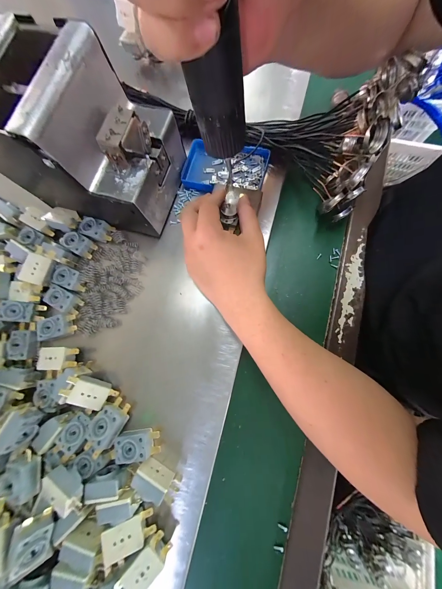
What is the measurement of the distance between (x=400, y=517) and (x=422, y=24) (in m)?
0.46

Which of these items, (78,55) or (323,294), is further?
(323,294)

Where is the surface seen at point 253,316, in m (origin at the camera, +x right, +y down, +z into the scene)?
(0.032, 0.022, 0.204)

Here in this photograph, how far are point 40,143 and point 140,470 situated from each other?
322 millimetres

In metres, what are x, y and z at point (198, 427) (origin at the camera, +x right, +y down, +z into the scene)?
(-0.031, 0.184, 0.283)

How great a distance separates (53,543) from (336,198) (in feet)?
1.59

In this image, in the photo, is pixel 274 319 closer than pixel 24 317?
Yes

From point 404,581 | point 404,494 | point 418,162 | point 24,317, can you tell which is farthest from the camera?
point 418,162

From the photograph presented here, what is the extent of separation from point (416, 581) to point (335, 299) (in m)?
0.98

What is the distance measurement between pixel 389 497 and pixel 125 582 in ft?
0.86

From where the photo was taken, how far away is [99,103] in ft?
0.69

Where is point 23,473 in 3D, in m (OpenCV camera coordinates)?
(-0.204, 0.184, 0.212)

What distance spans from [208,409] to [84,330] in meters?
0.21

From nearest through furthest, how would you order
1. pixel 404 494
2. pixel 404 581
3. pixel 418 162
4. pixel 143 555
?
pixel 404 494
pixel 143 555
pixel 404 581
pixel 418 162

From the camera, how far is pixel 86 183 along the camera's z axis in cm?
21.9

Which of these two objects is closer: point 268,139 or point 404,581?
point 268,139

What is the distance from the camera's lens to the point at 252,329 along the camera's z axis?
207 millimetres

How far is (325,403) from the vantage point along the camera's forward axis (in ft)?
0.63

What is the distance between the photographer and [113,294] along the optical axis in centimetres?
27.8

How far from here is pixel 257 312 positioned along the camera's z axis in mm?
203

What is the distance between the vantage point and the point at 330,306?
0.28m

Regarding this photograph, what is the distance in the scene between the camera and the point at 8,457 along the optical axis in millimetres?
230

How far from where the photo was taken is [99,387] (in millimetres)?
243
